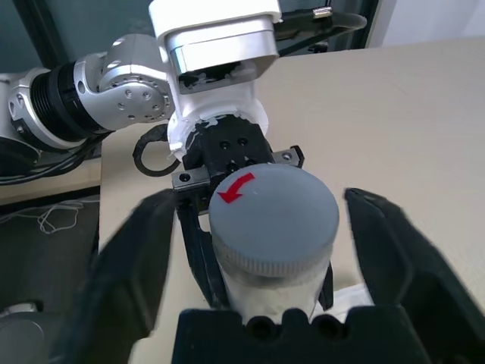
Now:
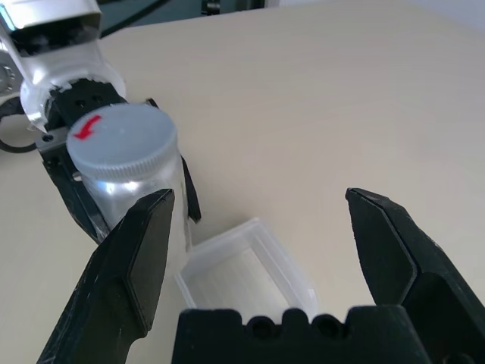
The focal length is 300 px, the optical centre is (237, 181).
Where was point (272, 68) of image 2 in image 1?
[383, 107]
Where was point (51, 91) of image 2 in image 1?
[196, 124]
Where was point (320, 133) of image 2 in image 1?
[441, 185]
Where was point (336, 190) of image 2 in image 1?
[462, 258]
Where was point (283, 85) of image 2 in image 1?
[396, 126]
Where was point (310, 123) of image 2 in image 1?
[427, 172]
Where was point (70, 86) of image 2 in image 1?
[215, 122]
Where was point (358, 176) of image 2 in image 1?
out of view
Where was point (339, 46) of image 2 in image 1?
[464, 87]
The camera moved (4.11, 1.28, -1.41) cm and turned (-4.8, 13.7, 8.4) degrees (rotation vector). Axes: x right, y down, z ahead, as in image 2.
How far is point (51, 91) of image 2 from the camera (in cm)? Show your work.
Same point in image 1: (196, 124)
Lens distortion: small
With the camera's turn undone = (196, 124) rotated by (4.8, -13.7, -8.4) degrees = (107, 105)
Parallax in x = 107 - 51 = 56 px
Pixels from centre = 107 - 237 = -130 px
Depth = (focal length * move right - pixels from centre * move ahead) / parallax = (300 * 4.11 - (-130) * (-1.41)) / 56 = (1233 - 183.3) / 56 = 1049.7 / 56 = 18.7 cm
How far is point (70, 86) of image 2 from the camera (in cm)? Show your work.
Same point in image 1: (215, 122)
Lens distortion: small
With the camera's turn undone = (215, 122) rotated by (4.8, -13.7, -8.4) degrees = (128, 101)
Parallax in x = 128 - 70 = 58 px
Pixels from centre = 128 - 237 = -109 px
Depth = (focal length * move right - pixels from centre * move ahead) / parallax = (300 * 4.11 - (-109) * (-1.41)) / 58 = (1233 - 153.69) / 58 = 1079.31 / 58 = 18.6 cm
